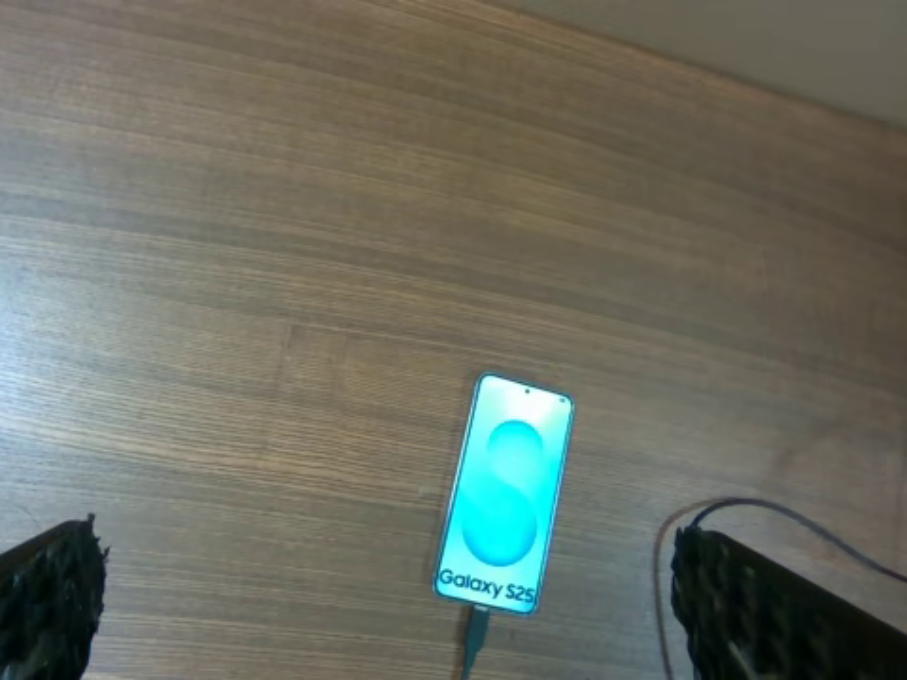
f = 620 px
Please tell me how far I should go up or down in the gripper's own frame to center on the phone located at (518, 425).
down: 16.0 cm

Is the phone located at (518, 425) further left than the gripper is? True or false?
false

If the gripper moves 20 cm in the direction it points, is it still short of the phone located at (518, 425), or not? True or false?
true

